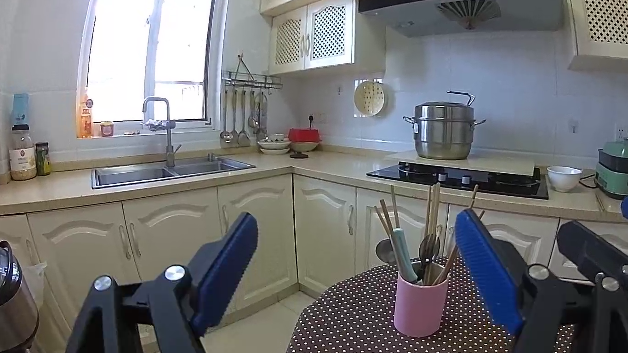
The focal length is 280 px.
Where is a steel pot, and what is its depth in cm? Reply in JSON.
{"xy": [445, 130], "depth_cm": 110.6}
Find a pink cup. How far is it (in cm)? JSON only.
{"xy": [420, 304], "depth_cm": 34.6}
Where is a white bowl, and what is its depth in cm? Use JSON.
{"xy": [564, 178], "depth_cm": 78.9}
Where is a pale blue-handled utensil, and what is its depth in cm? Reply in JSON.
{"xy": [404, 254], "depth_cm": 37.7}
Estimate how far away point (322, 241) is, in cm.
127.7
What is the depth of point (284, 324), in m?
1.116
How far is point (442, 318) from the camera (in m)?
0.392
